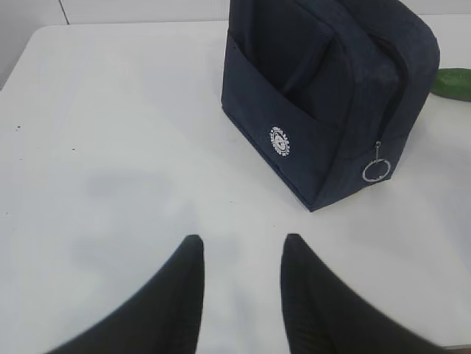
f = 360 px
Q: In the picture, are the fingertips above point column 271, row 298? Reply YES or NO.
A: YES
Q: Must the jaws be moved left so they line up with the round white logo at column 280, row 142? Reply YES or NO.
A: NO
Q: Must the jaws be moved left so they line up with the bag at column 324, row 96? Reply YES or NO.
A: NO
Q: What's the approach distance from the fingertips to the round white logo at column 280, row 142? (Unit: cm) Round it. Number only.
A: 27
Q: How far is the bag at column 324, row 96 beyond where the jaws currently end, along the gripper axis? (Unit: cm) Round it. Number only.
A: 21
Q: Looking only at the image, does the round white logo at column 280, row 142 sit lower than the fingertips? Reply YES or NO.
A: NO
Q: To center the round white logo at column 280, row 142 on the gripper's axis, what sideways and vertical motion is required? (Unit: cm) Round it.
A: right by 4 and down by 4
